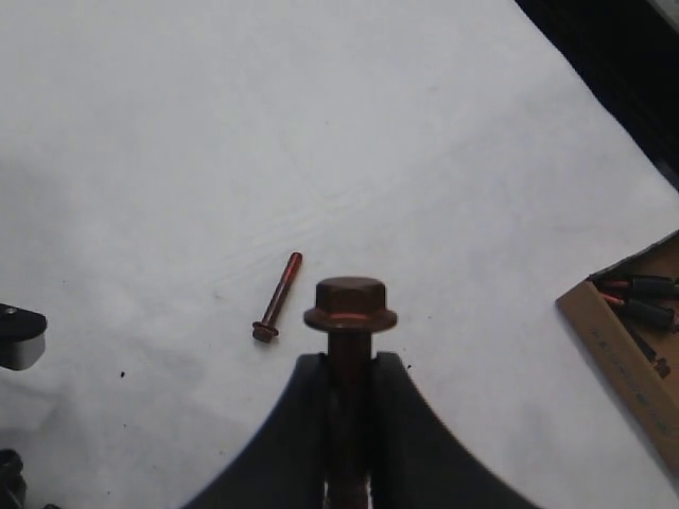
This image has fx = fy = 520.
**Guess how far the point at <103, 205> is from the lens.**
The depth is 419 mm.

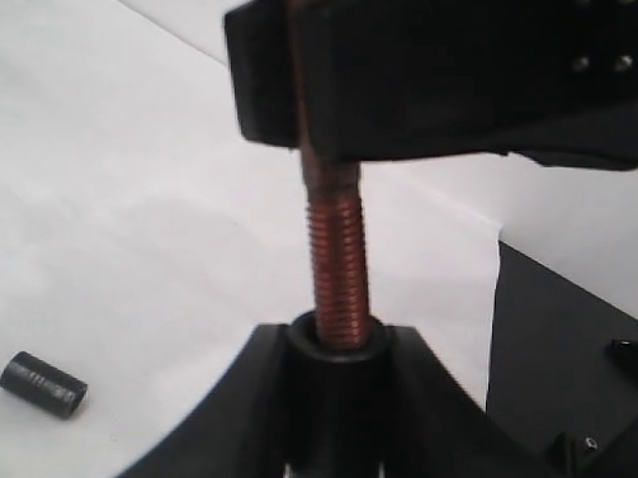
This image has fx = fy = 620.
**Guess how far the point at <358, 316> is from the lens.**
The depth is 102 mm.

